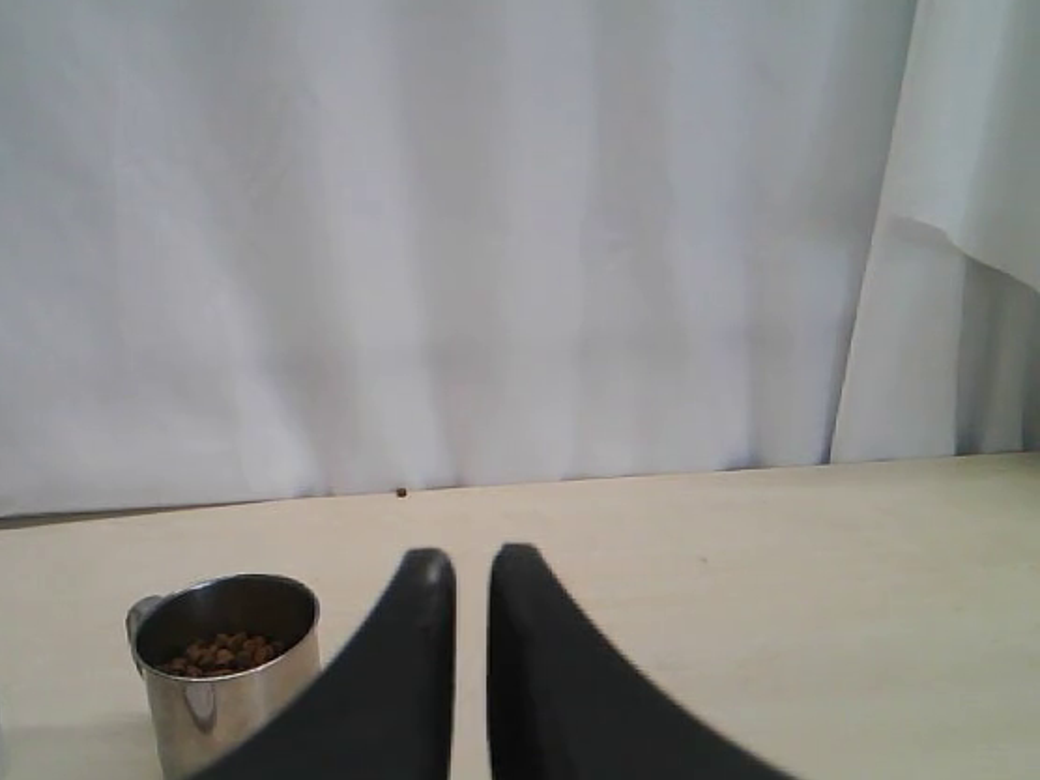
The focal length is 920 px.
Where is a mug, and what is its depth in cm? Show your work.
Pixel: (202, 715)
Opposite edges: (146, 692), (316, 648)
Apparent size = √((316 − 146)² + (692 − 648)²) = 176 px
True size ≈ 7.4 cm
Distance = focal length × true size ÷ apparent size = 920 × 7.4 ÷ 176 = 38.7 cm
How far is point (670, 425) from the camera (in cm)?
73.5
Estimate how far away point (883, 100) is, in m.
0.663
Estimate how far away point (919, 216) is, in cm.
67.7
